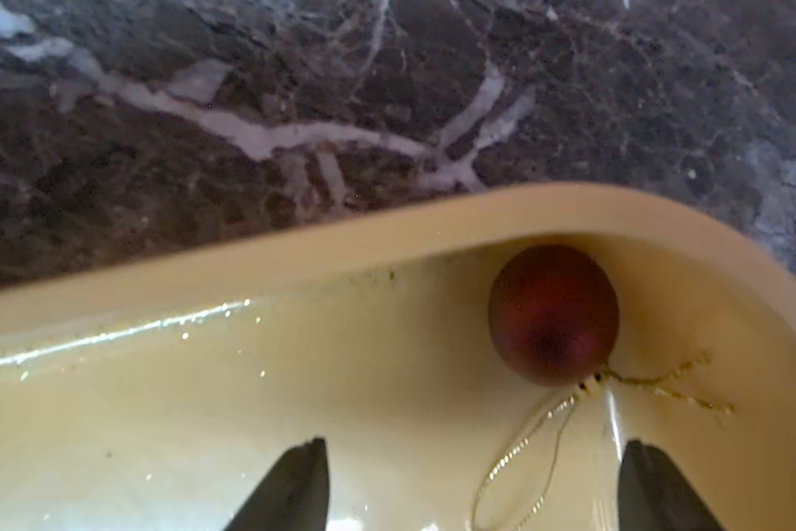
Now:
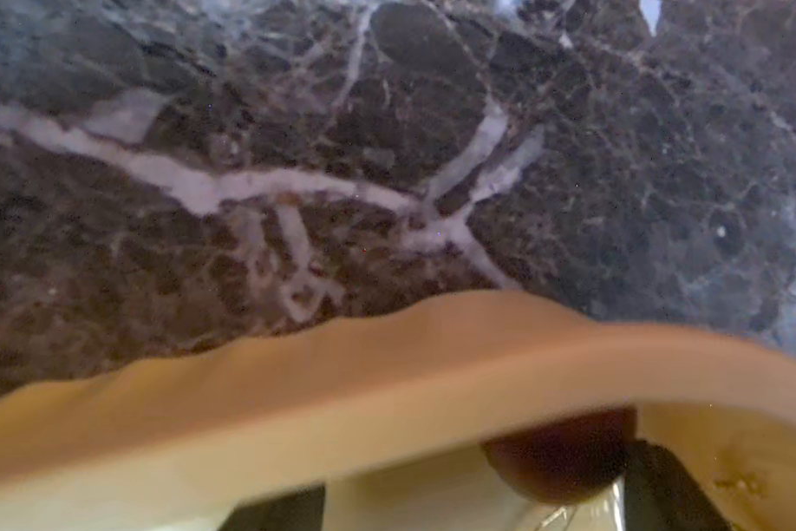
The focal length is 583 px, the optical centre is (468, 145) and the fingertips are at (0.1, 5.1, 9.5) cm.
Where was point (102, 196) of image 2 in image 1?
[182, 144]
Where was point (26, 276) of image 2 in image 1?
[124, 208]
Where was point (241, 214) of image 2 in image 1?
[289, 159]
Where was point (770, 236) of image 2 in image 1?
[736, 178]
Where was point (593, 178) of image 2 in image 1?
[578, 128]
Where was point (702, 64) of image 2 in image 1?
[671, 31]
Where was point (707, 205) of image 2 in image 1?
[678, 151]
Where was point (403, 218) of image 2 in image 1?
[419, 162]
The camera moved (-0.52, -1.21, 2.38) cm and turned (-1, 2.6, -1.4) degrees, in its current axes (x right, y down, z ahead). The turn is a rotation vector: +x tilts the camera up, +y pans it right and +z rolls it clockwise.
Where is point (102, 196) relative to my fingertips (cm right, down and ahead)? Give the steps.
In image 1: (182, 144)
Lens distortion: small
Without the rotation = (182, 144) rotated by (1, -2.6, 1.4) degrees = (149, 126)
Parallax in y = 126 - 196 = -70 px
Pixels from centre = 126 - 145 = -19 px
Depth = (focal length * move down - pixels from centre * move ahead) / parallax = (583 * (-1.21) - (-19) * 2.38) / (-70) = (-705.43 - (-45.22)) / (-70) = -660.21 / (-70) = 9.4 cm
Right of the camera = (x - centre x) * depth / focal length = (102 - 468) * 9.4 / 583 = -5.9 cm
Down from the camera = (y - centre y) * depth / focal length = (196 - 145) * 9.4 / 583 = 0.8 cm
From the fingertips = (right, down, depth) - fingertips = (-5.9, 0.8, 9.4) - (0.1, 5.1, 9.5) = (-6.0, -4.3, -0.1) cm
Between the fingers? no
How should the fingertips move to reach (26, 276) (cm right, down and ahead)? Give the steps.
In image 1: (124, 208)
Lens distortion: small
Without the rotation = (124, 208) rotated by (1, -2.6, 1.4) degrees = (87, 190)
Parallax in y = 190 - 276 = -86 px
Pixels from centre = 190 - 145 = 45 px
Depth = (focal length * move down - pixels from centre * move ahead) / parallax = (583 * (-1.21) - 45 * 2.38) / (-86) = (-705.43 - 107.1) / (-86) = -812.53 / (-86) = 9.4 cm
Right of the camera = (x - centre x) * depth / focal length = (26 - 468) * 9.4 / 583 = -7.1 cm
Down from the camera = (y - centre y) * depth / focal length = (276 - 145) * 9.4 / 583 = 2.1 cm
From the fingertips = (right, down, depth) - fingertips = (-7.1, 2.1, 9.4) - (0.1, 5.1, 9.5) = (-7.2, -3.0, -0.1) cm
Between the fingers? no
